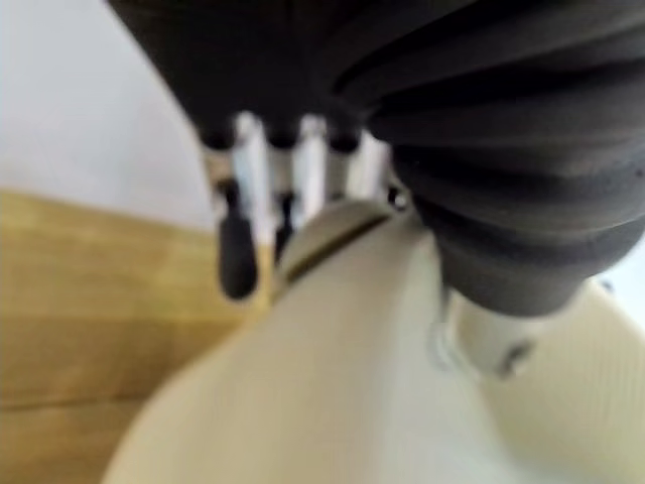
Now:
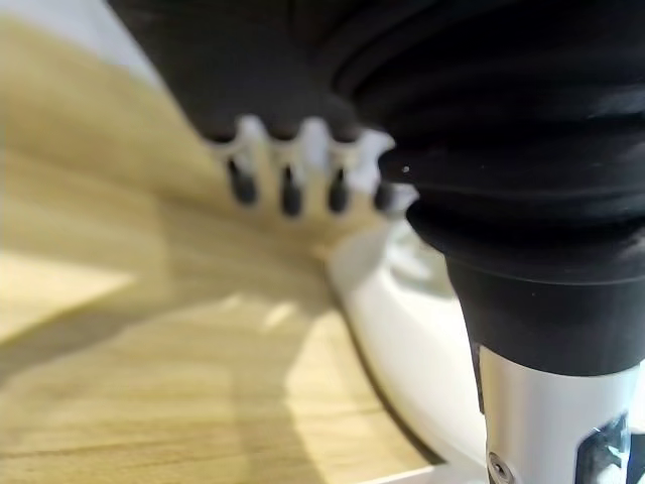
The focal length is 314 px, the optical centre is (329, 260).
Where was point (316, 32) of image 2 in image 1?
on the gripper
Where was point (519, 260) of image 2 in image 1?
on the gripper
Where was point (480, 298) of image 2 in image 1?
on the gripper
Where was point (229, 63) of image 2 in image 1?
on the gripper
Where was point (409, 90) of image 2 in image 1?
on the gripper
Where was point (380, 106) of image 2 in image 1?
on the gripper
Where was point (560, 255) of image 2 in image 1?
on the gripper
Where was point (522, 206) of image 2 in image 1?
on the gripper
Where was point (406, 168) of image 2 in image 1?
on the gripper
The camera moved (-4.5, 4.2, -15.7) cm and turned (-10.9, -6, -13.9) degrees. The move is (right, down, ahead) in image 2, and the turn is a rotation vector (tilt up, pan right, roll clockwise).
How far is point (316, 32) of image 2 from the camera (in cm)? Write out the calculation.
Same point in image 1: it moves with the camera, so can't triangulate
Estimated depth ~ 6.3 cm
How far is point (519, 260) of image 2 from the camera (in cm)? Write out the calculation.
Same point in image 1: it moves with the camera, so can't triangulate
Estimated depth ~ 6.4 cm
